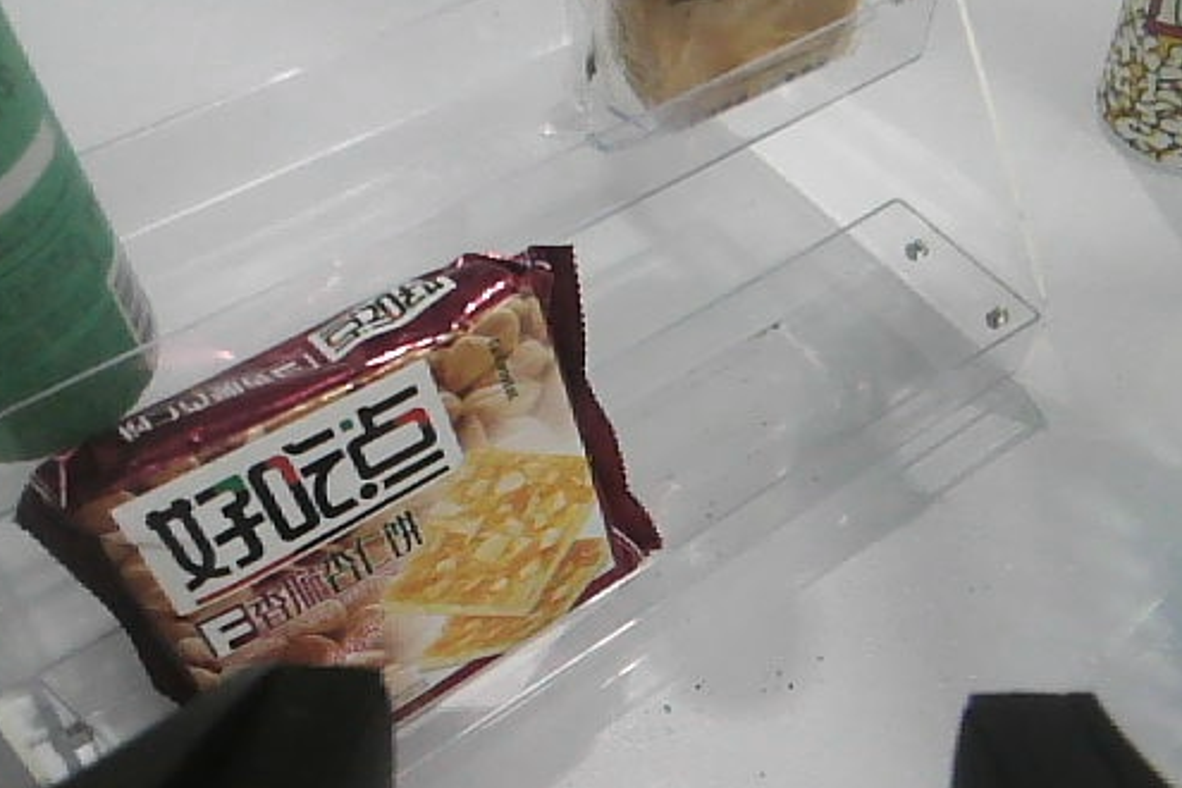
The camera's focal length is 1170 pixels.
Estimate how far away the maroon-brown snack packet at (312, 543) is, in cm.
30.5
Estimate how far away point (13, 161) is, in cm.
24.4
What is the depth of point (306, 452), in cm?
28.4
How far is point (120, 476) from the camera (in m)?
0.266
